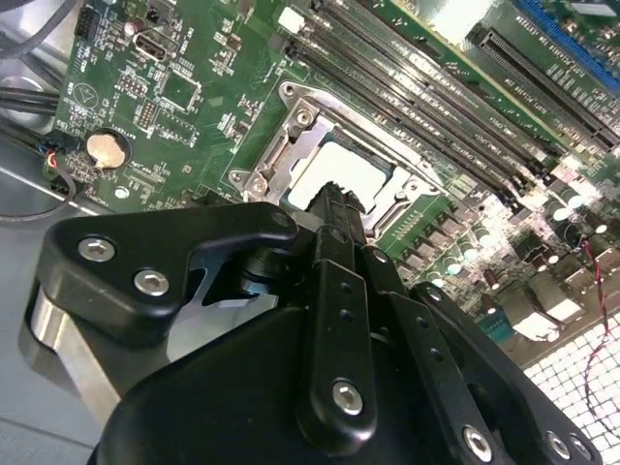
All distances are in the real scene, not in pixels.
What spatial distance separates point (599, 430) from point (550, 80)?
0.174 m

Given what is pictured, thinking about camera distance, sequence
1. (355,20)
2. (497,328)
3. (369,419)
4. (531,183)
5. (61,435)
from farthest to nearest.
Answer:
(497,328) > (531,183) > (355,20) > (61,435) > (369,419)

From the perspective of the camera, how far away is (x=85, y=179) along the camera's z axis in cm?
21.9

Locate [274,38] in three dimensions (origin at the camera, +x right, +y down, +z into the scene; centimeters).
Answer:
(-1.4, -7.9, 15.7)

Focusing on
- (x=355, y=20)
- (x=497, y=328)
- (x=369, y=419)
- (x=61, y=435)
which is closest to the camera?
(x=369, y=419)

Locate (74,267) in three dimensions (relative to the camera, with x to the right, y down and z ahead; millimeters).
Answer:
(-40, 6, 65)

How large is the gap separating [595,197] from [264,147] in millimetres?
184

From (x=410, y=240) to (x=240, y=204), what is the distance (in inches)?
5.89

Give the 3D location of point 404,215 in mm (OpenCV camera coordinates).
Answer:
(56, -9, 223)

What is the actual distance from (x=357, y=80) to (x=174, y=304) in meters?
0.147

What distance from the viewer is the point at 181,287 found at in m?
0.073

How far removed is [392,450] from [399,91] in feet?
0.521

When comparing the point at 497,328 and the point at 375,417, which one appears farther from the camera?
the point at 497,328

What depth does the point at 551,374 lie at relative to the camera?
0.224 metres

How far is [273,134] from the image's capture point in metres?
0.198

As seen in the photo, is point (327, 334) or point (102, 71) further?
point (102, 71)

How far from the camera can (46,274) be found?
2.65 inches

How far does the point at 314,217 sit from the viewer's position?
0.135 meters

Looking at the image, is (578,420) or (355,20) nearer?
(355,20)

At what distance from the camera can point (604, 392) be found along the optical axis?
7.78 inches

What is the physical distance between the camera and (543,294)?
23.1 cm

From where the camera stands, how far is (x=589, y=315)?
220mm

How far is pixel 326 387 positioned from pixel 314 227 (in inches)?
2.81
